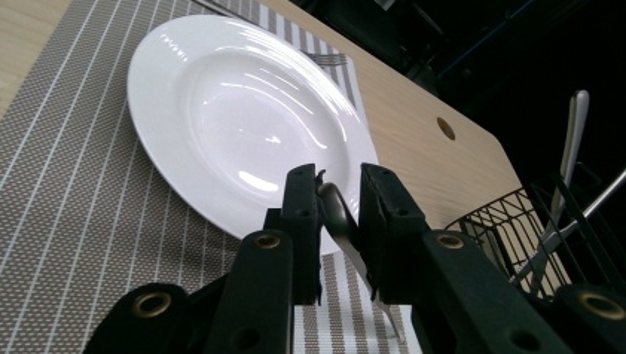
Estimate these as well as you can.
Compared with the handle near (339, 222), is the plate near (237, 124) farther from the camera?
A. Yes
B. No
A. Yes

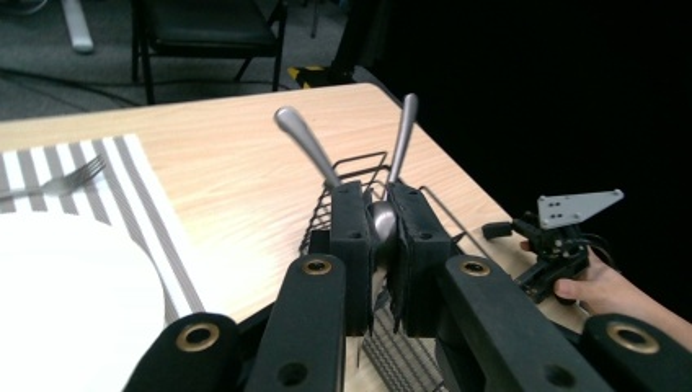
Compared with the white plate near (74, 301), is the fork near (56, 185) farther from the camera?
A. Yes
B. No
A. Yes

